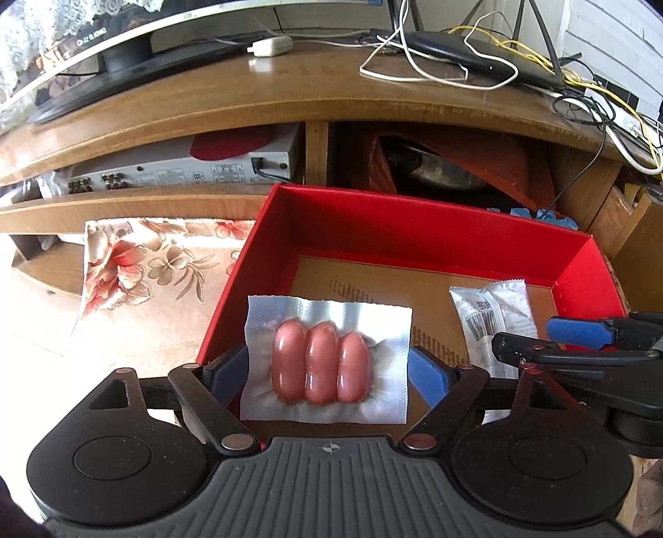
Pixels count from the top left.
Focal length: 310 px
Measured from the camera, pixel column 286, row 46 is 33.0 cm away.
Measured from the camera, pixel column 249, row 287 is 19.1 cm away.
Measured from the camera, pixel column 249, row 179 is 28.6 cm away.
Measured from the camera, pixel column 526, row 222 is 21.0 cm away.
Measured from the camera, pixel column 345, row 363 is 14.2 cm away.
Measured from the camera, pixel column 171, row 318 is 23.2 cm away.
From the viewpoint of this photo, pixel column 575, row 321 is 15.5 cm away.
